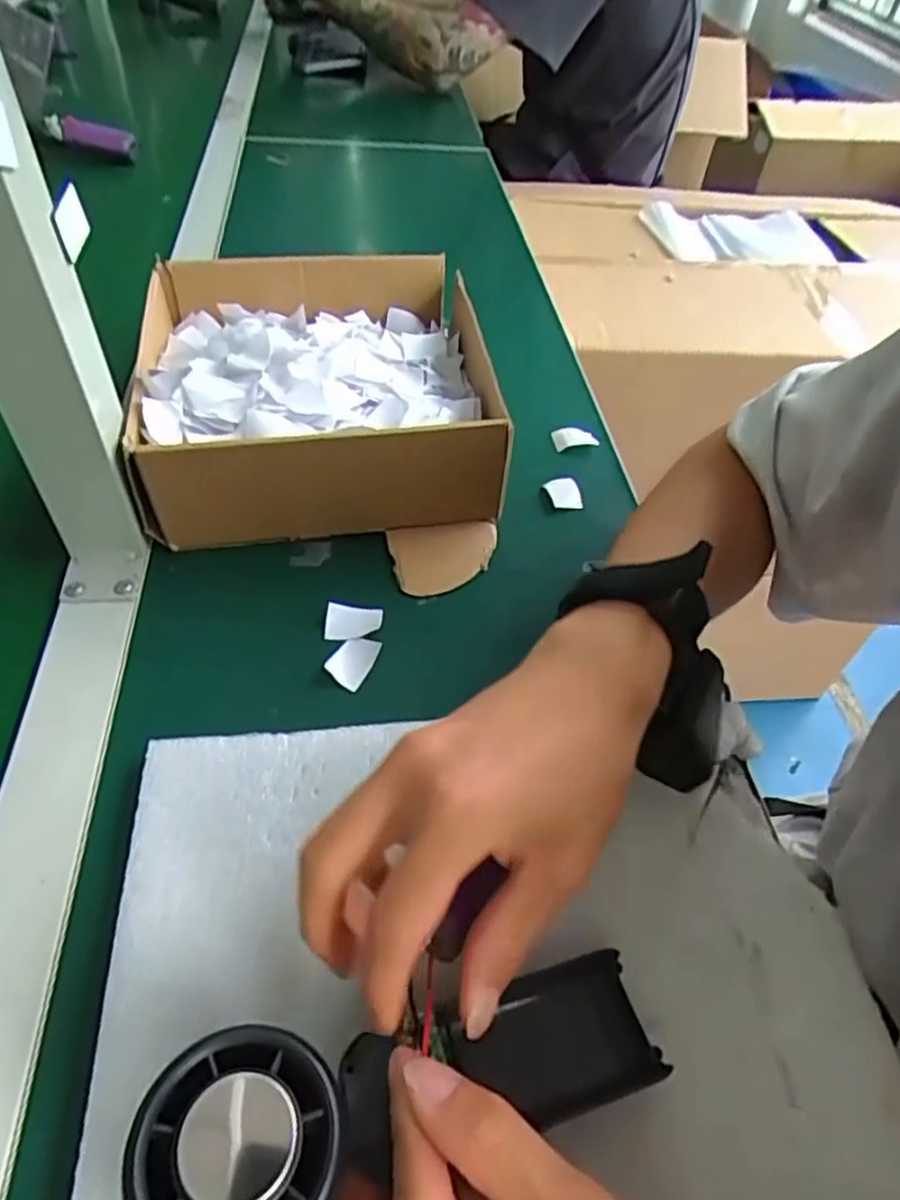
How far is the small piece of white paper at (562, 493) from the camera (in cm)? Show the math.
Endpoints: (542, 490), (580, 490)
Real span ≈ 2.5 cm
Span in the image = 580 - 542 = 38 px
Focal length ≈ 710 px
Distance from the camera = focal length · real span / span in the image = 710 · 2.5 / 38 = 46.7 cm
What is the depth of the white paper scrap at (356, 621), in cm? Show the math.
Endpoints: (324, 621), (382, 621)
Real span ≈ 3.1 cm
Span in the image = 382 - 324 = 58 px
Distance from the camera = focal length · real span / span in the image = 710 · 3.1 / 58 = 37.9 cm
